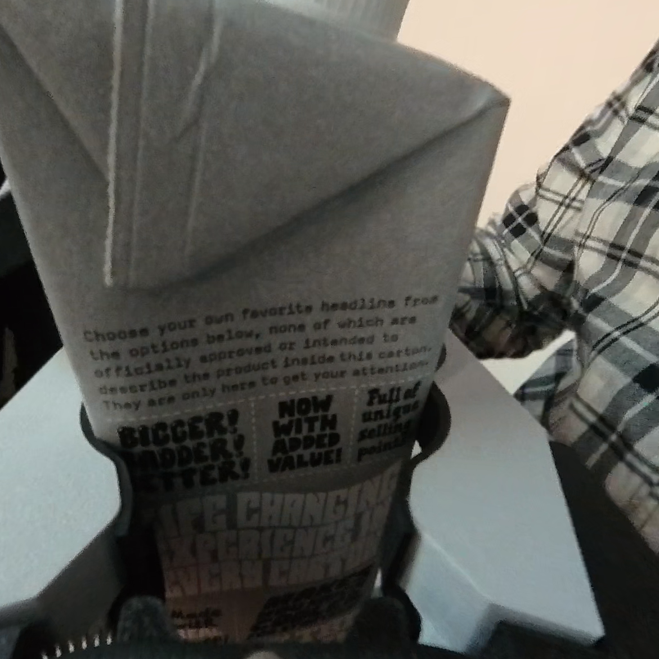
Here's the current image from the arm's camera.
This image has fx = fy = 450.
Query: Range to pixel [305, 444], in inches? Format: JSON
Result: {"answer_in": 3.4}
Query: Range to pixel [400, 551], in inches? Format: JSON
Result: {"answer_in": 2.9}
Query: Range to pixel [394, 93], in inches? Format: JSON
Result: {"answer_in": 2.6}
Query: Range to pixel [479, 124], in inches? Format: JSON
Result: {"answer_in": 2.9}
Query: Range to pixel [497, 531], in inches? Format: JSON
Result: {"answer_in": 2.8}
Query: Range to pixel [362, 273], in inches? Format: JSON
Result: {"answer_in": 3.0}
